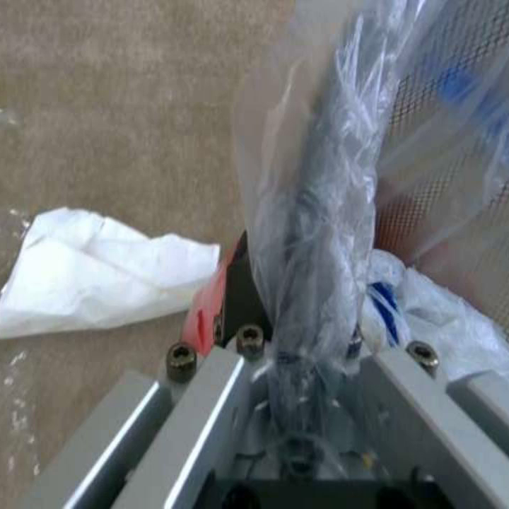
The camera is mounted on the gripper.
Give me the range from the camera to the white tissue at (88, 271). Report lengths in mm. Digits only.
416
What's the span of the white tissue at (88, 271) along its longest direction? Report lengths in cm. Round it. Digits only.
24
